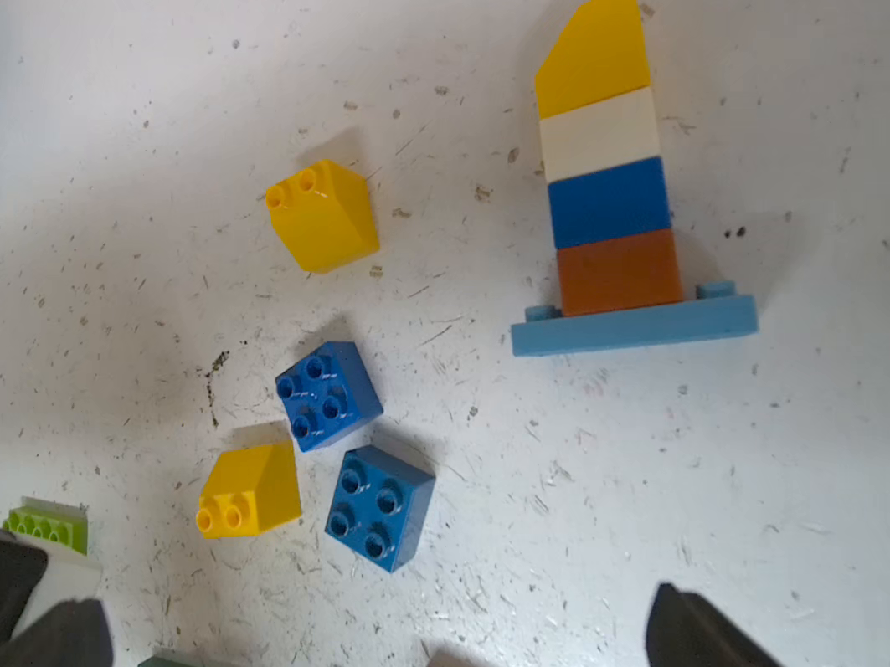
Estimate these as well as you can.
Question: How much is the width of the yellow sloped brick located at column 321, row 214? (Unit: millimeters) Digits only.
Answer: 40

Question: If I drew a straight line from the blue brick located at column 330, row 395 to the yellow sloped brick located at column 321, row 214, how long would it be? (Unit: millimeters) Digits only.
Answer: 66

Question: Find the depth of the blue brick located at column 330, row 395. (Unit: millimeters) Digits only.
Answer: 219

